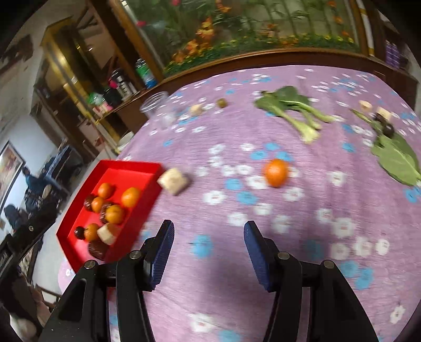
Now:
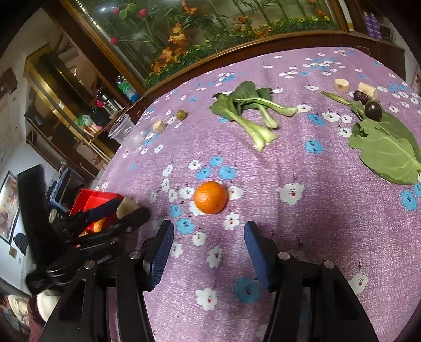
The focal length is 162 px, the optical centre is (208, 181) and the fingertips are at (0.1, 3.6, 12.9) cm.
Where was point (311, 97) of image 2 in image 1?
[342, 111]
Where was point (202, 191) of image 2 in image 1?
[273, 166]
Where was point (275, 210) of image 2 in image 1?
[327, 188]
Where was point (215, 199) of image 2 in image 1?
[283, 174]
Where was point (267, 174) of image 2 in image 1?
[317, 161]
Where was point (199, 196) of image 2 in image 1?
[271, 170]
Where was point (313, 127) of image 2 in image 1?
[347, 134]
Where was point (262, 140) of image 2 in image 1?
[311, 136]
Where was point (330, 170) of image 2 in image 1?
[360, 166]
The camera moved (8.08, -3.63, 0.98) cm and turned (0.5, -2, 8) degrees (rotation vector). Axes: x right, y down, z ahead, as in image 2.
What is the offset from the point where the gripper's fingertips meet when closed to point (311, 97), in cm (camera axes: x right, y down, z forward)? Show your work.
Same point in image 1: (342, 111)
Lens distortion: too large to triangulate
Depth ≈ 19.1 cm
Right of the camera ≈ 16.3 cm
Down from the camera ≈ -13.4 cm
Offset = (right, down, depth) - fingertips = (16.3, -13.4, 19.1) - (0.1, 3.6, 12.9) = (16.2, -17.0, 6.2) cm
If I closed now, would that point be between the fingertips? no
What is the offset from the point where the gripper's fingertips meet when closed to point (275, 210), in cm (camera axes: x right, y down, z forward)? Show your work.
Same point in image 1: (327, 188)
Lens distortion: too large to triangulate
Depth ≈ 13.5 cm
Right of the camera ≈ 6.1 cm
Down from the camera ≈ 2.6 cm
Offset = (right, down, depth) - fingertips = (6.1, 2.6, 13.5) - (0.1, 3.6, 12.9) = (6.0, -1.0, 0.6) cm
If I closed now, would that point be between the fingertips? no
